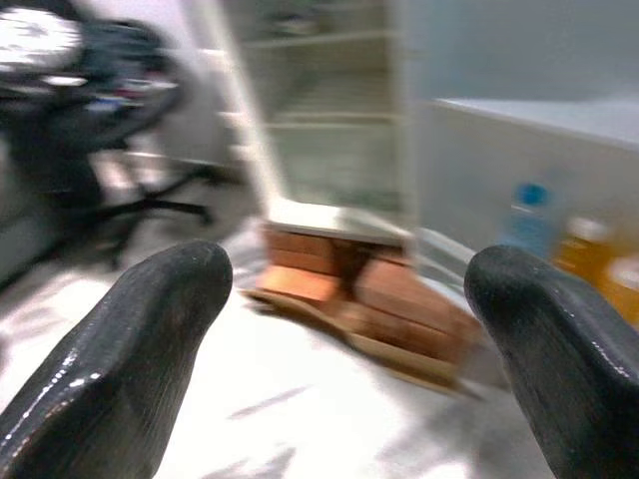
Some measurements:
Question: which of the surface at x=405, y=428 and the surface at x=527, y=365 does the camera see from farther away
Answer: surface at x=405, y=428

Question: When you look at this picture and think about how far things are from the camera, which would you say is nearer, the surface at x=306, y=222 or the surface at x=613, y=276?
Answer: surface at x=613, y=276

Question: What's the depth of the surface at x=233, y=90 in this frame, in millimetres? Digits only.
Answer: 835

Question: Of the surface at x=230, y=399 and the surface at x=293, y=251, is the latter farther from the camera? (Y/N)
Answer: Y

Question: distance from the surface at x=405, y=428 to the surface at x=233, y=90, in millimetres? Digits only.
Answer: 774

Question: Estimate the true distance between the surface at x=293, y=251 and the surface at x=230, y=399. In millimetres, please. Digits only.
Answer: 392

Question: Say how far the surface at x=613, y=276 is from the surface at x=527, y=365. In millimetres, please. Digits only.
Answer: 459

